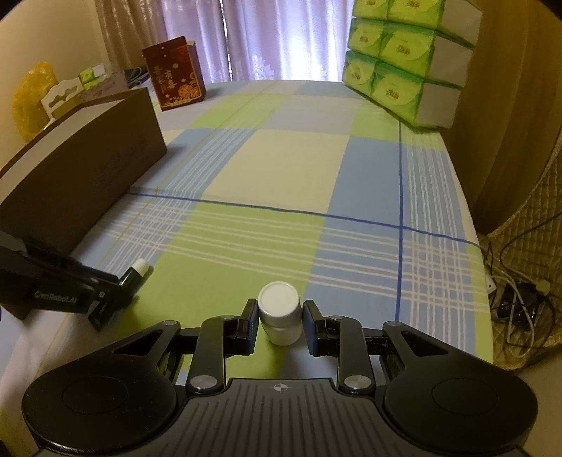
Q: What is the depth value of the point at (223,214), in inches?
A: 10.9in
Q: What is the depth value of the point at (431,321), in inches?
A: 7.0in
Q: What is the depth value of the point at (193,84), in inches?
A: 19.0in
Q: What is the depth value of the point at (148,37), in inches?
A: 44.5in
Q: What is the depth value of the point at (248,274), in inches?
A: 8.8in
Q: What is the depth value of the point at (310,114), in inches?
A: 16.4in
